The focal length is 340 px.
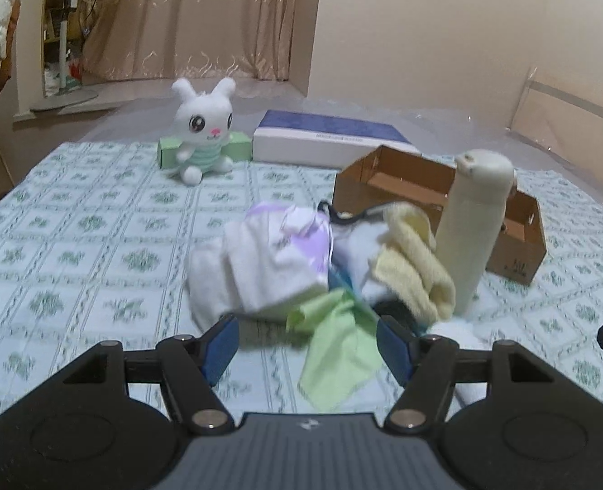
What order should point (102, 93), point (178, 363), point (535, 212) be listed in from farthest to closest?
1. point (102, 93)
2. point (535, 212)
3. point (178, 363)

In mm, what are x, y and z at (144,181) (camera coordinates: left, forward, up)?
(280, 551, 112)

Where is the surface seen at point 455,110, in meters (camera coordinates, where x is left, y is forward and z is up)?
(-0.768, 1.467, 0.671)

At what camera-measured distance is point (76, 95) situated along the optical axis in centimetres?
132.0

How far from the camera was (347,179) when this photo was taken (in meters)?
0.491

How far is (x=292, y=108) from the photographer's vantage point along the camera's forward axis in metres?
1.105

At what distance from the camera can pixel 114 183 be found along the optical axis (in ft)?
1.740

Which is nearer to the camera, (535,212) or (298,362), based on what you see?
(298,362)

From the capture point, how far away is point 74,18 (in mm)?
1323

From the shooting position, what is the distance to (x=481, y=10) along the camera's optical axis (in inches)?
47.52

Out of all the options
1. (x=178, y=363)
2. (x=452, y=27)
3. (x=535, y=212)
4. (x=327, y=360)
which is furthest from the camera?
(x=452, y=27)

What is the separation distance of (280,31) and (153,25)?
0.806m

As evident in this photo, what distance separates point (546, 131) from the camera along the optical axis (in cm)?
134.1

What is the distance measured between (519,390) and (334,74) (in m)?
1.506

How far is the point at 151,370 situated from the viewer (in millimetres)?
86

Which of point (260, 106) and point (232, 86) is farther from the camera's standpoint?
point (260, 106)

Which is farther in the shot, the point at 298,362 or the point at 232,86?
the point at 232,86

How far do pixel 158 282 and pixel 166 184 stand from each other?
0.867 ft

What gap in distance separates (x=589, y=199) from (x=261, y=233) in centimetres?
115.4

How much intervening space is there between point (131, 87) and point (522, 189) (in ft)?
6.155

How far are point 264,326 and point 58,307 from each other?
22.6 centimetres

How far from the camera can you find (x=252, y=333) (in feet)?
1.015

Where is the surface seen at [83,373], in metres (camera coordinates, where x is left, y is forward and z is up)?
(0.061, 0.075, -0.036)
